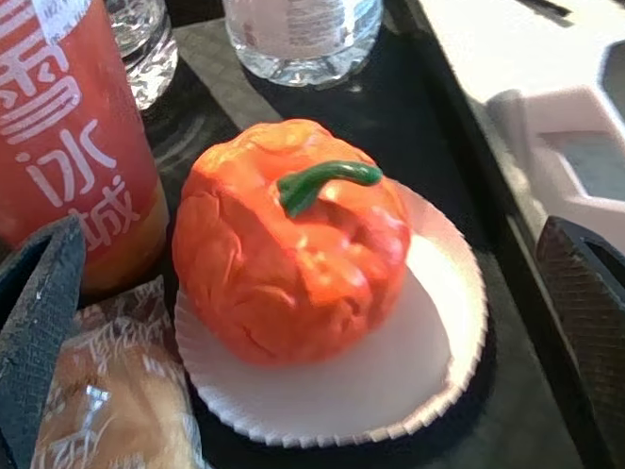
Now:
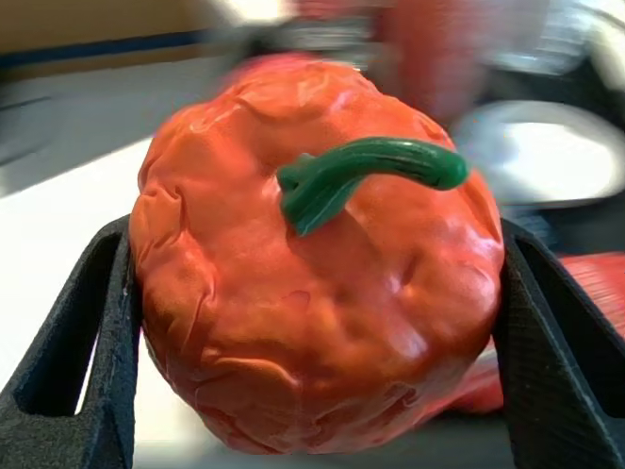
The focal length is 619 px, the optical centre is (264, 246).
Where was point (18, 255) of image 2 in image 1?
out of view
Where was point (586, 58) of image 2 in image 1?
[400, 34]
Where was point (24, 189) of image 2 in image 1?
out of view
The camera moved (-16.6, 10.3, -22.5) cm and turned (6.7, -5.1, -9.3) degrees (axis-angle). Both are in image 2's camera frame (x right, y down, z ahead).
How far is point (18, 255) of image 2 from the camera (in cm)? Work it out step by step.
Match in image 1: out of view, so can't triangulate
Depth by eye ≈ 46.7 cm
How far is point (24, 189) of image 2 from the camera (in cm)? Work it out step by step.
Match in image 1: out of view, so can't triangulate
Depth by eye ≈ 51.8 cm
